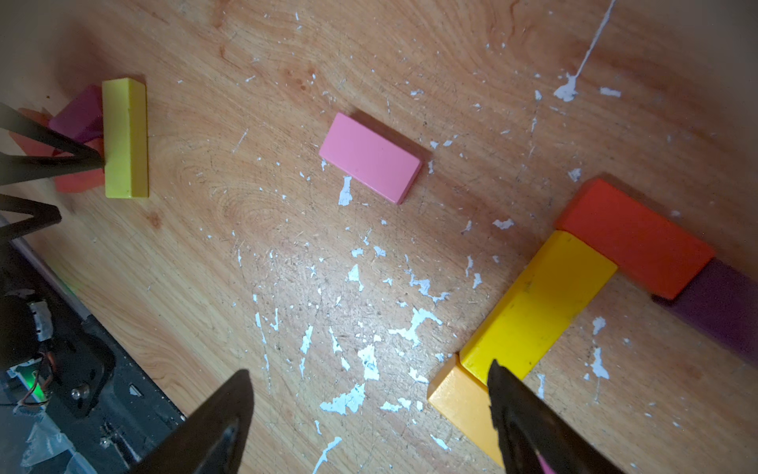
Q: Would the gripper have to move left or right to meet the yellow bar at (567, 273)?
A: right
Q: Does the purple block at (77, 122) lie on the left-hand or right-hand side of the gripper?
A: left
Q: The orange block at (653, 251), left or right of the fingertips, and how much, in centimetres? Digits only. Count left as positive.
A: -13.8
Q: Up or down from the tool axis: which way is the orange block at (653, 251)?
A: up
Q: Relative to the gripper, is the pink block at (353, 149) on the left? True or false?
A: True.
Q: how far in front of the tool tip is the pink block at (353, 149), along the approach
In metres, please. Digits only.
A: 0.106
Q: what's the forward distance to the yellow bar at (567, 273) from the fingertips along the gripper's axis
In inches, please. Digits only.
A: 2.1
